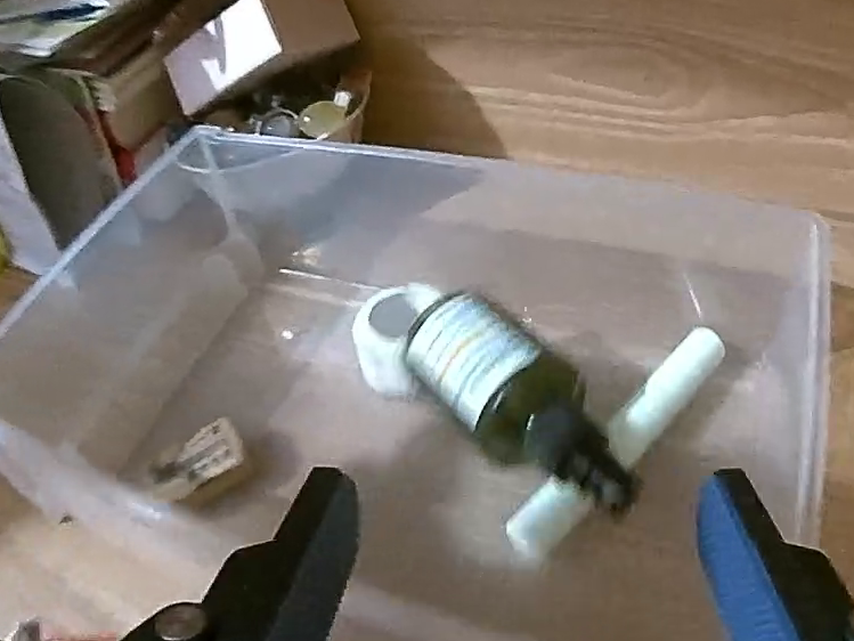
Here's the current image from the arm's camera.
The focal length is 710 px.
Q1. Someone faces the lens and wants the dark green bottle at [513, 396]. Starting from the white roll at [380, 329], which way should they reach, their right or left?
A1. left

Q2. If x increases rightward in the image, is the image x of the white roll minus the image x of the dark green bottle at [513, 396] negative or positive?
A2. negative

